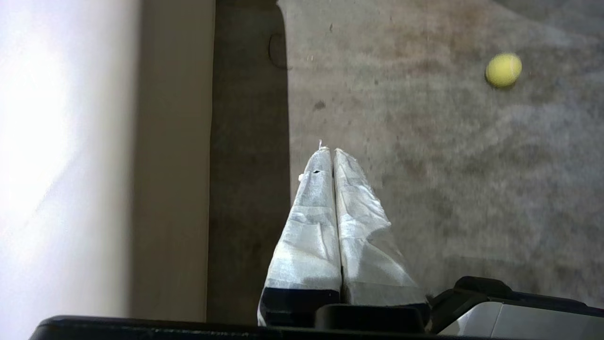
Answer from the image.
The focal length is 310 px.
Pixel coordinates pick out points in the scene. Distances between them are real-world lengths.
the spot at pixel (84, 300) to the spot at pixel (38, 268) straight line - 3.6 cm
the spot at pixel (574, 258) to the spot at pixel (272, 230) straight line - 62.9 cm
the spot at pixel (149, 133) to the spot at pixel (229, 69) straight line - 46.8 cm
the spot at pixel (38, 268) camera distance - 20.3 cm
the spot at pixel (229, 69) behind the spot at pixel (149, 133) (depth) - 41.9 cm
